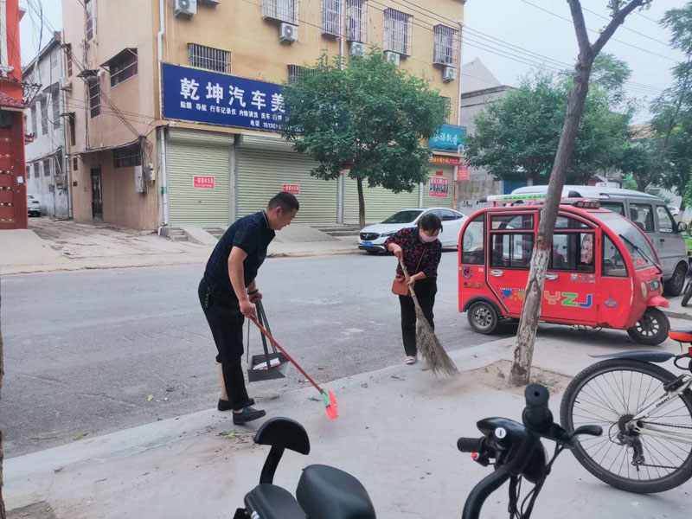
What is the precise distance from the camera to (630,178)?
135 ft

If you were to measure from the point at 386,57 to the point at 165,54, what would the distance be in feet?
32.5

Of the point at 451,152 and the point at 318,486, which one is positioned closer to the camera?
the point at 318,486

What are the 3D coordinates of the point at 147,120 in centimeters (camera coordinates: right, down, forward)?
(-676, -472, 1828)

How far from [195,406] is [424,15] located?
81.6 feet

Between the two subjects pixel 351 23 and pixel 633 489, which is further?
pixel 351 23

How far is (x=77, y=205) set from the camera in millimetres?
25875

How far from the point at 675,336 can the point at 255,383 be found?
136 inches

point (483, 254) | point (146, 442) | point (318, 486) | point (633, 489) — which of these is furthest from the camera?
point (483, 254)

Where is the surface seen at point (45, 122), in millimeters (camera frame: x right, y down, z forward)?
(-16700, -7617, 29844)

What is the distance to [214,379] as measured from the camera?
5102 mm

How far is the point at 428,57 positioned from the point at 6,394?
25.0 metres

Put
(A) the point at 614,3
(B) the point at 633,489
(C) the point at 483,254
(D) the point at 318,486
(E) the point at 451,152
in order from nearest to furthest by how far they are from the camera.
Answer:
(D) the point at 318,486 → (B) the point at 633,489 → (A) the point at 614,3 → (C) the point at 483,254 → (E) the point at 451,152

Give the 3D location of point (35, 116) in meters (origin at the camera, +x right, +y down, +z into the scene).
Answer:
(-18.35, -8.47, 31.78)

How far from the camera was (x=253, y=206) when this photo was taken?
67.6ft

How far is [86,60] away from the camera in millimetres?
23031

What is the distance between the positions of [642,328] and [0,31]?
59.8 feet

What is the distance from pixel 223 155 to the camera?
19.5m

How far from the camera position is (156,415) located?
423 centimetres

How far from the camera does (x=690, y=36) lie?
22875mm

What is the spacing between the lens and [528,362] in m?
4.71

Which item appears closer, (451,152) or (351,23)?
(351,23)

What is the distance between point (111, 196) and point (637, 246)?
2050 centimetres
